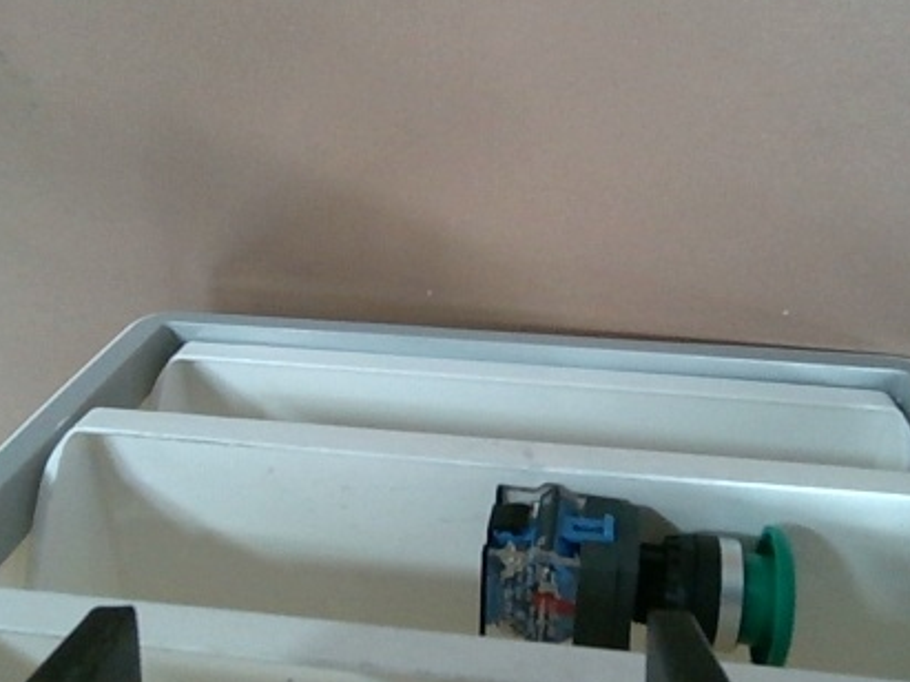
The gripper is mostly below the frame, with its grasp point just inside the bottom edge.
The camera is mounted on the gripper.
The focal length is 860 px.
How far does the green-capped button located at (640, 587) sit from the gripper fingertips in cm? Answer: Approx. 7.7cm.
